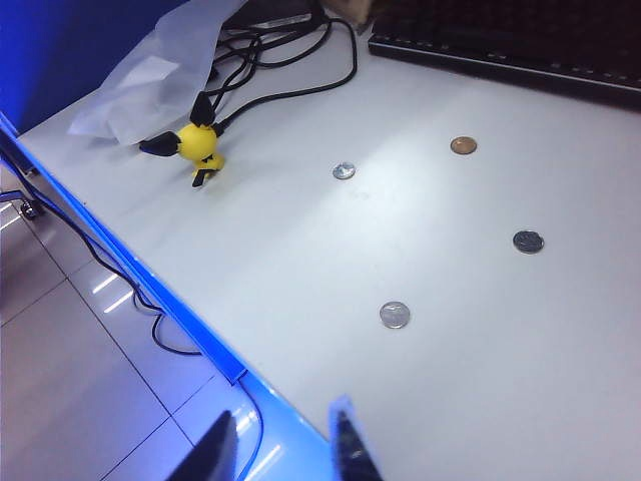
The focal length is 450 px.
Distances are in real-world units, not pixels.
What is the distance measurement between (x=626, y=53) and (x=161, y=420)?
1.16 m

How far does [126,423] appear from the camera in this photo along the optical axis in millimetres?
1130

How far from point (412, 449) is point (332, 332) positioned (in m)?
0.08

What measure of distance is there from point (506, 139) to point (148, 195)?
0.30 metres

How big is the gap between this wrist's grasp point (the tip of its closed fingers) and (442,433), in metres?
0.17

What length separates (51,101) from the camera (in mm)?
501

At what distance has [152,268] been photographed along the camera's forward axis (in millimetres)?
344

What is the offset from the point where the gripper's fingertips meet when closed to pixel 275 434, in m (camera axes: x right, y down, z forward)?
(-0.107, 0.414, 0.960)

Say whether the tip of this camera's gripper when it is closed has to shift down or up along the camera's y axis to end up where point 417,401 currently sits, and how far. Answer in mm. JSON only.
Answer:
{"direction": "down", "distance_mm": 52}

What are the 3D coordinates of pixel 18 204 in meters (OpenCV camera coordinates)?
(-1.172, -0.130, 1.742)

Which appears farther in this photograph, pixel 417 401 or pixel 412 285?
pixel 412 285

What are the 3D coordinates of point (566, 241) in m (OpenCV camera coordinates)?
(0.156, 0.001, 0.298)

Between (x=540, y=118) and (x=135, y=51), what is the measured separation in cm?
40.6

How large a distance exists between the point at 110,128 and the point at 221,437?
0.41m

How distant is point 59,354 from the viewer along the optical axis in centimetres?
129.0

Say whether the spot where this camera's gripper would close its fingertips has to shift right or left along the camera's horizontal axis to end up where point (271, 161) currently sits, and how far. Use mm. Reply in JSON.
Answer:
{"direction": "left", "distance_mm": 38}

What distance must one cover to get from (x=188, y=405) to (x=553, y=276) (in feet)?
3.44

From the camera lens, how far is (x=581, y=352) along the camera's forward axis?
0.25 m

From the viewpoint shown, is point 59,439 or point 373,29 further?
point 59,439

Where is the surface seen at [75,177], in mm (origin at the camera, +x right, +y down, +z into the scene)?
(-235, -57, 430)

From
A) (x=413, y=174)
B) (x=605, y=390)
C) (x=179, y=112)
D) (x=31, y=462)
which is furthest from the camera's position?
(x=31, y=462)

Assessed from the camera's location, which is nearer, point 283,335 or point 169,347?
point 283,335

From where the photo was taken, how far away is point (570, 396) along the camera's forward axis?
24.0 centimetres

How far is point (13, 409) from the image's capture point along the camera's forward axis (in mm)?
1204

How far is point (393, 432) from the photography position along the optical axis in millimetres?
244

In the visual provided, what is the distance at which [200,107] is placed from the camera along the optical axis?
0.36m

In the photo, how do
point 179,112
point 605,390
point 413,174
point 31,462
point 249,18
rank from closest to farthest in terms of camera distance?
point 605,390, point 413,174, point 179,112, point 249,18, point 31,462
